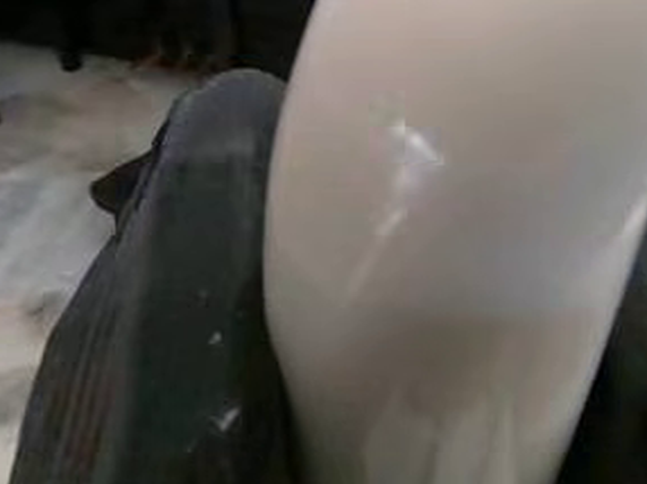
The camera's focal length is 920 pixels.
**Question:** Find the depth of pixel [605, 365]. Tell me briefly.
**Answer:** Roughly 7 cm.

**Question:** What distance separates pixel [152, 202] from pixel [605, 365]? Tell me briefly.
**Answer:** It's about 3 cm.

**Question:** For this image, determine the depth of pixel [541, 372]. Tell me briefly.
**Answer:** Roughly 6 cm from the viewpoint.

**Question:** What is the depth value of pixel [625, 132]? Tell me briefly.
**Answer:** Maybe 7 cm.

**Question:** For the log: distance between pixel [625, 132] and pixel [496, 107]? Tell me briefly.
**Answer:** The distance is about 1 cm.

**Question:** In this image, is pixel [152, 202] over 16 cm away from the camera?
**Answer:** no

